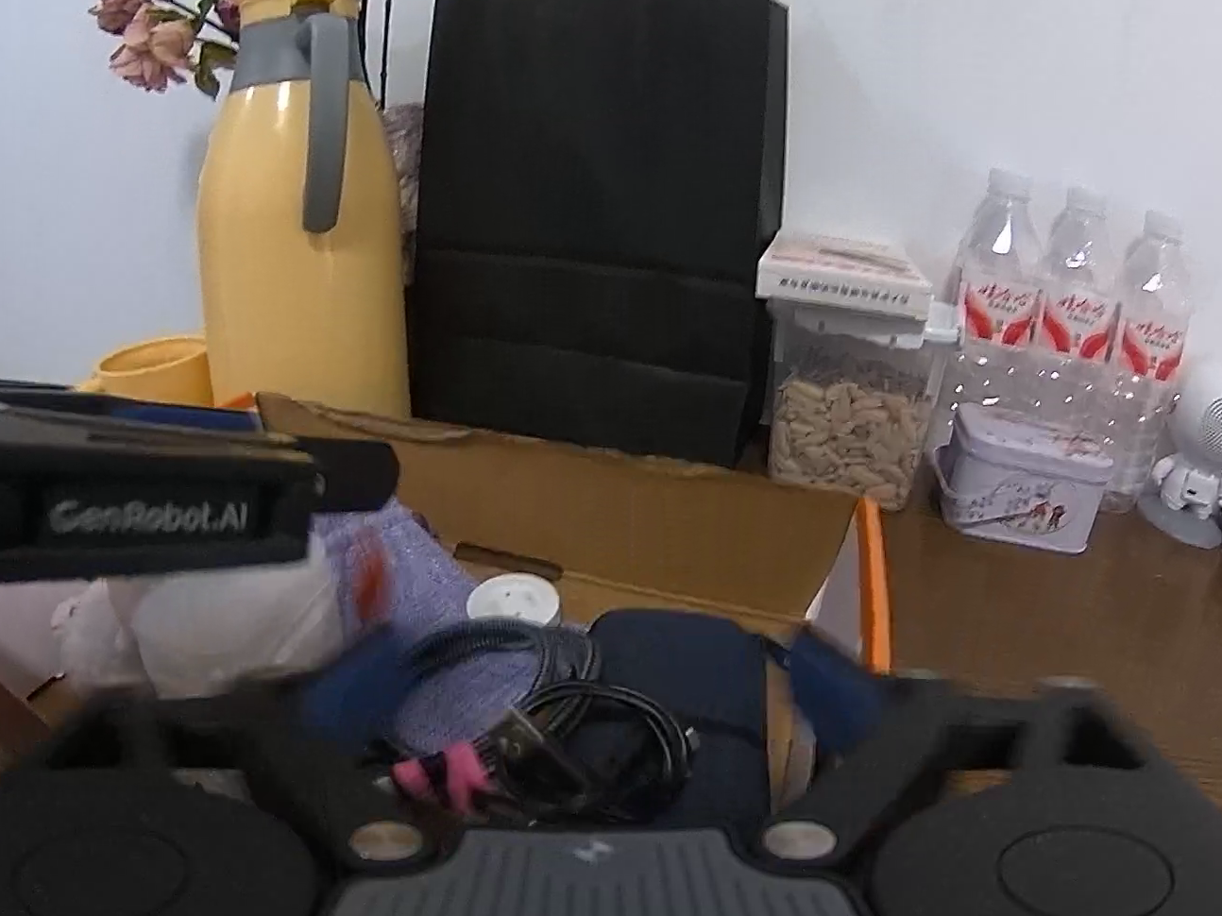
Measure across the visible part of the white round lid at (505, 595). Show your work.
Physical size: about 4.0 cm
Opposite edges: (471, 592), (559, 602)
Apparent size = sqrt((559 - 471)^2 + (602 - 592)^2) = 89 px
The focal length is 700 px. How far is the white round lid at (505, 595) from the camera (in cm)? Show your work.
Depth = focal length * physical size / apparent size = 700 * 4.0 / 89 = 31.5 cm
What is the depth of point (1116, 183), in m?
0.387
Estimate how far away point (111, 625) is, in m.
0.208
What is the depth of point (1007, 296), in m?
0.413
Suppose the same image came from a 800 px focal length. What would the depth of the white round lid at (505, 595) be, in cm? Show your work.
Depth = focal length * physical size / apparent size = 800 * 4.0 / 89 = 36.0 cm
